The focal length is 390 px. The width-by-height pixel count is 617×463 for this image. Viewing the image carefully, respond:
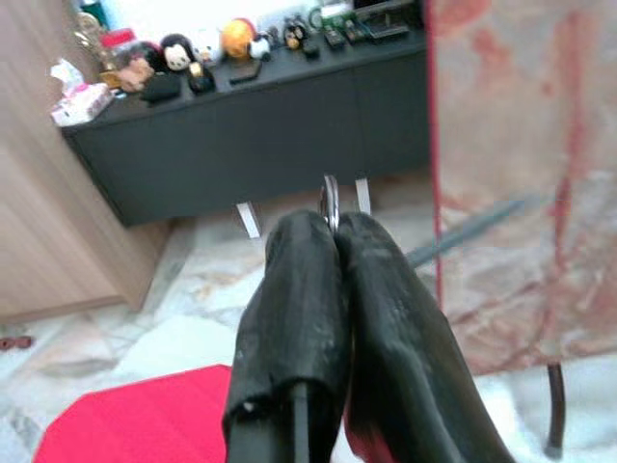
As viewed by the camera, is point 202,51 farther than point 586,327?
Yes

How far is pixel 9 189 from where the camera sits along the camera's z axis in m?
0.908

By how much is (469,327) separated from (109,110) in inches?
40.19

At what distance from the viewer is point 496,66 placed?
367 millimetres

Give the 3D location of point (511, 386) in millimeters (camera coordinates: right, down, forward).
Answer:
(457, 353, 864)

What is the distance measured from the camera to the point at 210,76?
1043 mm

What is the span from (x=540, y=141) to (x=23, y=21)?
114.9cm

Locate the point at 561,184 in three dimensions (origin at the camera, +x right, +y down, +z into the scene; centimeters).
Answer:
(28.5, -4.9, 43.3)

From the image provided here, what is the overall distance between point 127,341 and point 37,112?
68.8cm

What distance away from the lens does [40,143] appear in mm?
925

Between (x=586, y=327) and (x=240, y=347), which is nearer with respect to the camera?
(x=240, y=347)

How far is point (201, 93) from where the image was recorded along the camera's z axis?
98.6 centimetres

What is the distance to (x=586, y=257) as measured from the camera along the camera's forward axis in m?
0.487

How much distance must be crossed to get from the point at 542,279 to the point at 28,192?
105.9 centimetres

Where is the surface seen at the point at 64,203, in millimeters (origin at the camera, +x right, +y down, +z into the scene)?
(-608, -63, 969)

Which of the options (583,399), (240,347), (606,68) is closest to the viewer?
(240,347)

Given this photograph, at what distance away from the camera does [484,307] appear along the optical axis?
0.521m

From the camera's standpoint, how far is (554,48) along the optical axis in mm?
362

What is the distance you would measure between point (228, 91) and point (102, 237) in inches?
21.38

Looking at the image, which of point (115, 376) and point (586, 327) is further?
point (115, 376)

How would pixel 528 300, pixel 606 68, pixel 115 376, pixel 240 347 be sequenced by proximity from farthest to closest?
pixel 115 376, pixel 528 300, pixel 606 68, pixel 240 347

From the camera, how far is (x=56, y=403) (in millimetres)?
1058

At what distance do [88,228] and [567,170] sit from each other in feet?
3.502
